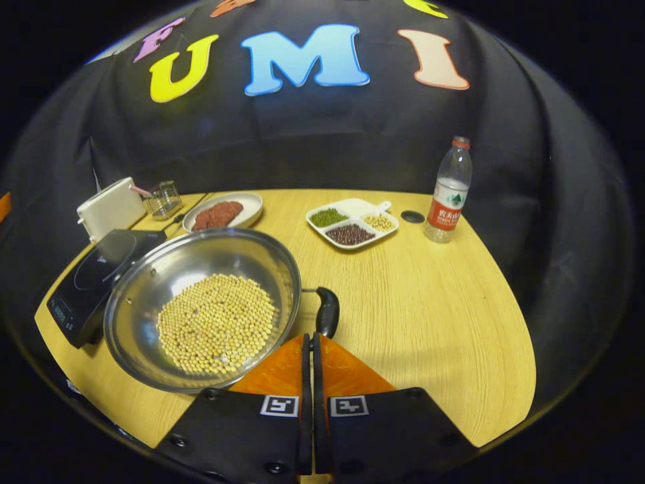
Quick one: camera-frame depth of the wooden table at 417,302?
Roughly 268 mm.
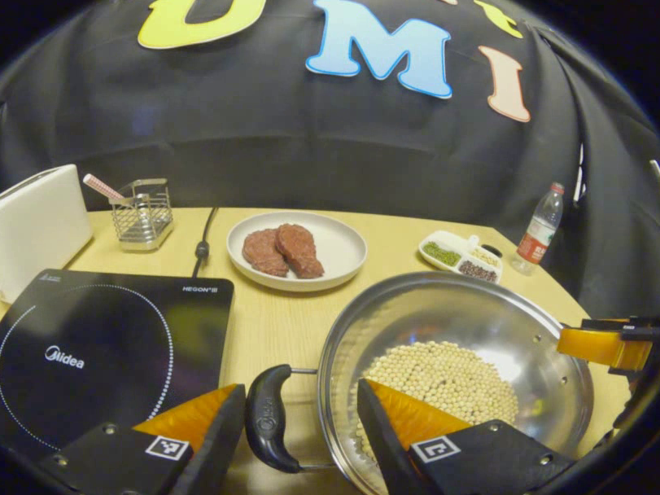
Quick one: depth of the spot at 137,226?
Roughly 337 mm.
